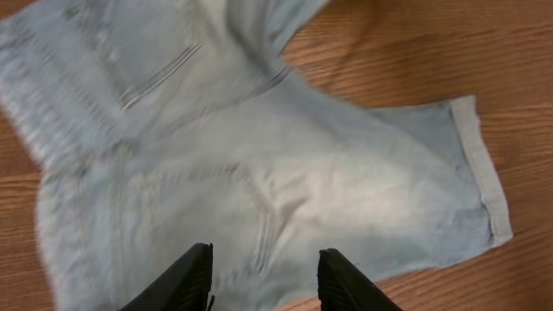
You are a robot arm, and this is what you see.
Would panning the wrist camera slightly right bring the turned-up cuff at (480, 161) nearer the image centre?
yes
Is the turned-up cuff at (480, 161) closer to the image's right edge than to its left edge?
yes
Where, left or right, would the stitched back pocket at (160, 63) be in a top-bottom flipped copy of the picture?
left
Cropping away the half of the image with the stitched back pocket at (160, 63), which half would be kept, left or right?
right
